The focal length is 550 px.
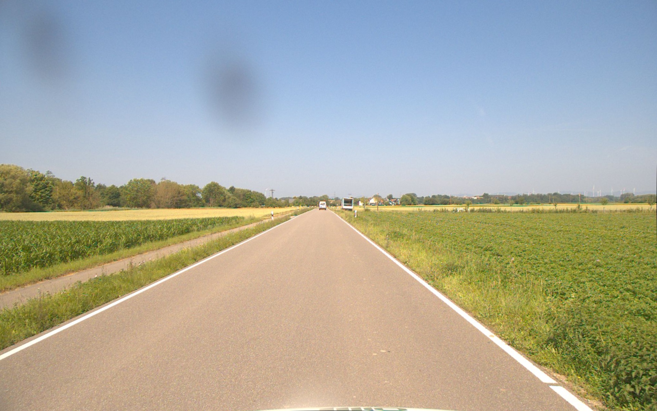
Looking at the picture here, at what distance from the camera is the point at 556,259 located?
16.4 meters

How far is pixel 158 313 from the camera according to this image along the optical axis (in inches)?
325

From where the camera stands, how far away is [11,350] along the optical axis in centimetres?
631

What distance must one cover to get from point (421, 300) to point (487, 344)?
271 centimetres

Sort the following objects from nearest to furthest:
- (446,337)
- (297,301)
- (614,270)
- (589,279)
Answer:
(446,337)
(297,301)
(589,279)
(614,270)

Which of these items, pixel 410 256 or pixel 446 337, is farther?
pixel 410 256

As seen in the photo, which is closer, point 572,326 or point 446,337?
point 572,326

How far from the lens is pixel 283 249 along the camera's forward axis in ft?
63.3

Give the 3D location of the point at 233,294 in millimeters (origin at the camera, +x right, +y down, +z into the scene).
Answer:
(-1766, 1553, 9745)

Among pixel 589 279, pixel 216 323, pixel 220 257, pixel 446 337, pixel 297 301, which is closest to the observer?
pixel 446 337

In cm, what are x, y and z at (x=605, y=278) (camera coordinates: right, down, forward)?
(597, 159, 1213)

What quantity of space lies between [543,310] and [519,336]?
0.82 meters

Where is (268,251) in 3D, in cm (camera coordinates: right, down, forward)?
(-220, 158, 1867)

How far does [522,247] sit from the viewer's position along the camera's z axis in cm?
2112

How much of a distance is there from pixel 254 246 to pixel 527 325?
16056mm

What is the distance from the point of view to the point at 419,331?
672cm

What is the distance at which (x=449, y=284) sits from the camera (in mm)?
10437

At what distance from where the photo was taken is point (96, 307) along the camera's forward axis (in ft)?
30.4

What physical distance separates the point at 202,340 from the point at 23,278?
35.0ft

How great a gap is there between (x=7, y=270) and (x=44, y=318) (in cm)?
994

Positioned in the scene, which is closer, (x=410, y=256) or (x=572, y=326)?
(x=572, y=326)

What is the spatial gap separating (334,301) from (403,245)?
10153mm

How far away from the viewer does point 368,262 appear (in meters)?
14.6
